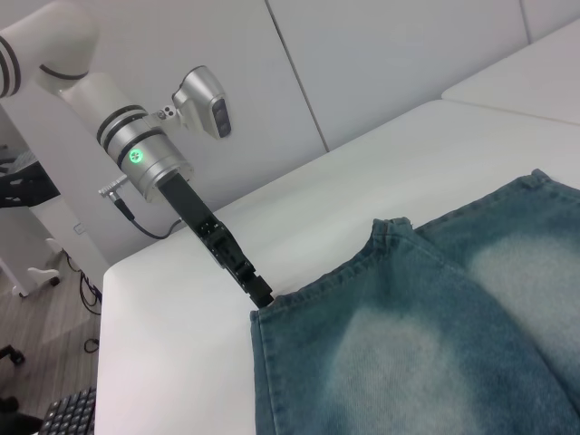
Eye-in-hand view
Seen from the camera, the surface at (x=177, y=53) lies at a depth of 779 mm.
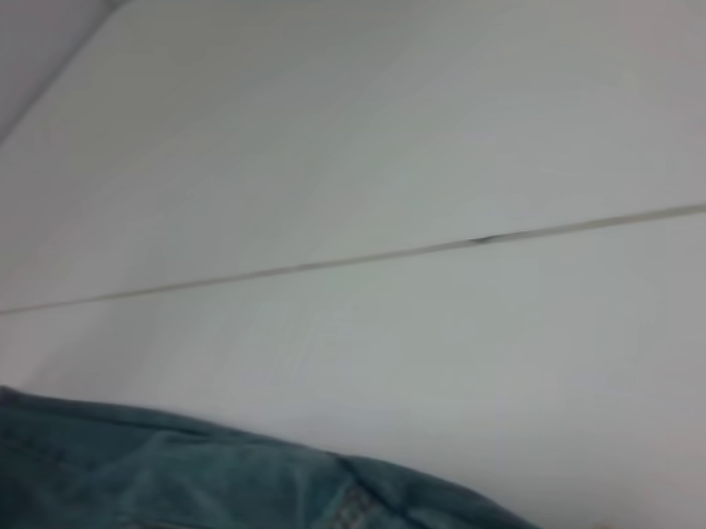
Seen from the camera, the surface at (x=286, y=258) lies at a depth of 475 mm.
